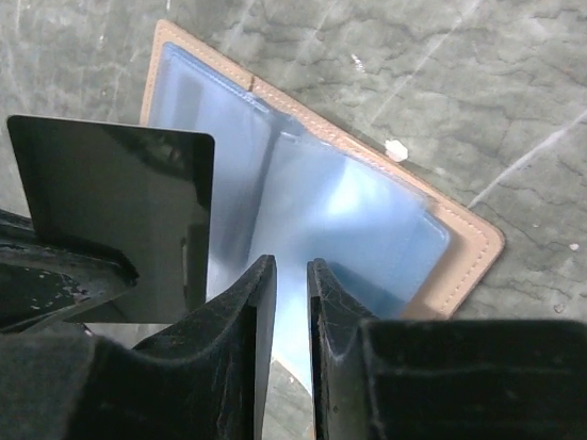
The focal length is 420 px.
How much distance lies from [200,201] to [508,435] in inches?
4.49

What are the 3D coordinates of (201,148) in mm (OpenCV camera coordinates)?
(-26, -20, 121)

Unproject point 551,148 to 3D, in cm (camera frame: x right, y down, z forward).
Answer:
(6.6, -1.8, 10.3)

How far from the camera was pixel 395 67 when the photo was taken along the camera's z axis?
123 millimetres

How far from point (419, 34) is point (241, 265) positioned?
0.374 feet

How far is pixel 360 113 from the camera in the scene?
134 millimetres

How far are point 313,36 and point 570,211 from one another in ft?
0.30

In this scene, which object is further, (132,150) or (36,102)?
(36,102)

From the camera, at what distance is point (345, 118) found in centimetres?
13.8

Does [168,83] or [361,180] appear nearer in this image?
[361,180]

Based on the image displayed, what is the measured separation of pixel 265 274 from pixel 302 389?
8.7cm

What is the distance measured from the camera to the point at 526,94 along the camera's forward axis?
0.10 meters

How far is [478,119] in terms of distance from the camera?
0.11m

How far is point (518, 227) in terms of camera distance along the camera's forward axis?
11.3cm

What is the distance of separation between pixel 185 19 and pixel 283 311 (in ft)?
0.41

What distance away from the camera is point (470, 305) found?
128 millimetres

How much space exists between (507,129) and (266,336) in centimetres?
8.6

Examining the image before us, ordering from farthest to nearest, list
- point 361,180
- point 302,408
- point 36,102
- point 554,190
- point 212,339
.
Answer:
point 36,102 → point 302,408 → point 361,180 → point 554,190 → point 212,339

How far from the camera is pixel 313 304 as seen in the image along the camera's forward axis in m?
0.10

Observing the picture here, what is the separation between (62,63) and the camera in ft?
0.78

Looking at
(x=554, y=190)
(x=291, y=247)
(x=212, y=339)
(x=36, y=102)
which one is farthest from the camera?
(x=36, y=102)

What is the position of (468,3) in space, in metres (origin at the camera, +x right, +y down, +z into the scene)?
(0.046, -0.057, 0.107)
